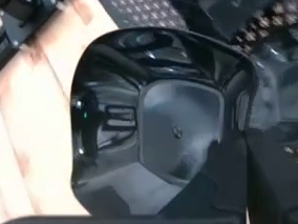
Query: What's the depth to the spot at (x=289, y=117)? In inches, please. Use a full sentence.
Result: The distance between the lens and the spot at (x=289, y=117) is 8.7 inches.
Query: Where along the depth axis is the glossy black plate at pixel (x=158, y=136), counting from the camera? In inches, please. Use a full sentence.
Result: The z-distance from the camera to the glossy black plate at pixel (x=158, y=136) is 5.0 inches.
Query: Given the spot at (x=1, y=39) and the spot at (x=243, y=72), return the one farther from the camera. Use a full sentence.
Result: Between the spot at (x=1, y=39) and the spot at (x=243, y=72), the object deeper in the scene is the spot at (x=1, y=39).
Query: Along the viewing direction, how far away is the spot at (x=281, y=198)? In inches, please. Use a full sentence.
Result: The spot at (x=281, y=198) has a depth from the camera of 2.5 inches.
